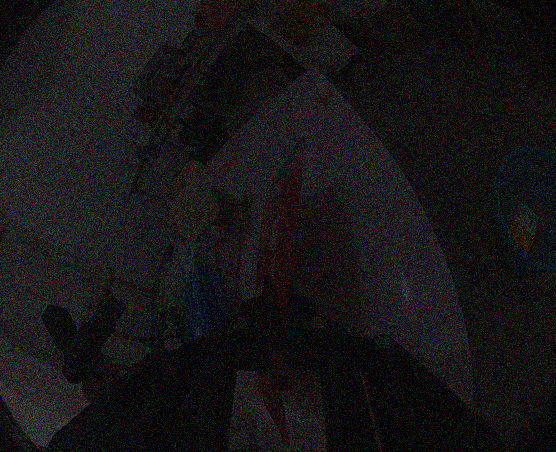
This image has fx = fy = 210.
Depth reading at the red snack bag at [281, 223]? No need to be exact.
The camera is 12 cm from the red snack bag at [281, 223].
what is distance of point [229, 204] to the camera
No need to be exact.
That's 34 cm.
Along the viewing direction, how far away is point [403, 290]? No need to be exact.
Point [403, 290] sits about 12 cm away.
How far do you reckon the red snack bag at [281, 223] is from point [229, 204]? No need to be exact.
Estimated: 24 cm.
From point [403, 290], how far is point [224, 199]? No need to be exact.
Estimated: 29 cm.
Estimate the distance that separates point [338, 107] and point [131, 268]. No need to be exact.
Close to 170 cm.
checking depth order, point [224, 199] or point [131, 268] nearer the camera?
Point [224, 199] is nearer the lens.
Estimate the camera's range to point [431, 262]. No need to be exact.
11 cm from the camera.
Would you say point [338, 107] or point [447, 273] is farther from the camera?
It would be point [338, 107].
